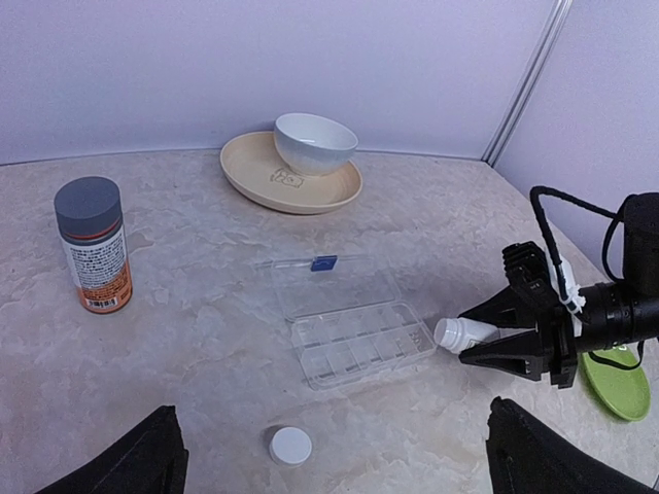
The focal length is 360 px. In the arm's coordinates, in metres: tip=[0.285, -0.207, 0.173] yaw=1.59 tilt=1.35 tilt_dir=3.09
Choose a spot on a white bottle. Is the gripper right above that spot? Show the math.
White bottle: at (460, 333)
Spot straight below the gripper: below the picture
Gap right in the picture: about 0.150 m
Gap up in the picture: about 0.141 m
Picture right, in the arm's axes = (cos(yaw), sin(yaw)) = (cos(1.59), sin(1.59)) = (-0.019, 1.000)
Picture up, in the arm's axes = (-sin(yaw), cos(yaw)) = (-1.000, -0.019)
Move = gap right * picture right + gap up * picture up = 0.150 * (-0.019, 1.000) + 0.141 * (-1.000, -0.019) = (-0.144, 0.147) m
Target = tip + move = (0.285, -0.207) + (-0.144, 0.147) = (0.141, -0.060) m
Distance to move = sqrt((-0.144)^2 + 0.147^2) = 0.206 m
Lined up (within 0.02 m)? 0.206 >= 0.02, so no
